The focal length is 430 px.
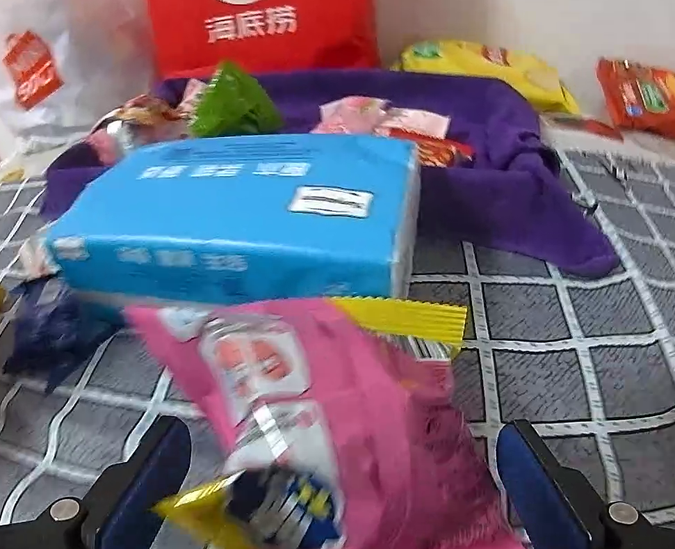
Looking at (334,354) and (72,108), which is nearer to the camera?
(334,354)

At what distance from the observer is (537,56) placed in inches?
16.70

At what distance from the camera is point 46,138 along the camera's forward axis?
432 millimetres

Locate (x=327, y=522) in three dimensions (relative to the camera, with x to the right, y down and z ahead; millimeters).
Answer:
(-2, 51, 79)

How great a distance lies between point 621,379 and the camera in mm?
140

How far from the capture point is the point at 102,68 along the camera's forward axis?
38.5 cm

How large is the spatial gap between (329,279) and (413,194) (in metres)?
0.049

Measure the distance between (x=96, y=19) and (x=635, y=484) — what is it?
564mm

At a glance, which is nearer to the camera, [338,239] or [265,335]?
[265,335]

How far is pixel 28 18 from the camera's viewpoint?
314 millimetres

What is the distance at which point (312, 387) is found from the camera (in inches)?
3.54

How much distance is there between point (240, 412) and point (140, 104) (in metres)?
0.221

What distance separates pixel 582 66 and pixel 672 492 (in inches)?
19.33

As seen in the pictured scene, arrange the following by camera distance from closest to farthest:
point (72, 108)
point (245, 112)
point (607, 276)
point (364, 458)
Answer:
point (364, 458) < point (607, 276) < point (245, 112) < point (72, 108)

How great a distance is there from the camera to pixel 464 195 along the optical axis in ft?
0.648

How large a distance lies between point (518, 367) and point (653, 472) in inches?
2.70

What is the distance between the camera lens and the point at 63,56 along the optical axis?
1.160 ft

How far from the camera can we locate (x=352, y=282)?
13.2 centimetres

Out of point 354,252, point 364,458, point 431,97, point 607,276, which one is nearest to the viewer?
point 364,458

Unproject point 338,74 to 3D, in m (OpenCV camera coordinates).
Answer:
(0.001, -0.185, 0.368)

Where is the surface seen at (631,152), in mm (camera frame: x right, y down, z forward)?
(259, -113, 305)

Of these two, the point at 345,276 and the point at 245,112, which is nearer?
the point at 345,276

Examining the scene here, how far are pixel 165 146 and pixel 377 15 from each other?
35.8cm
